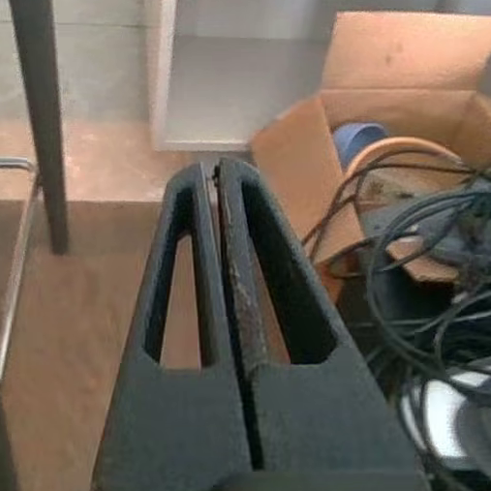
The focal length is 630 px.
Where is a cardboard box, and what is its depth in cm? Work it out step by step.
Location: (405, 58)
Edge pixels: (251, 152), (486, 61)
Apparent size = sqrt((486 - 251)^2 + (152 - 61)^2) = 252 px
Real size ≈ 35.5 cm
Depth = focal length * real size / apparent size = 630 * 35.5 / 252 = 88.8 cm
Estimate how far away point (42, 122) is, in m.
0.81
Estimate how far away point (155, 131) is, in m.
0.95
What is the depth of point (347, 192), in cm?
75.6
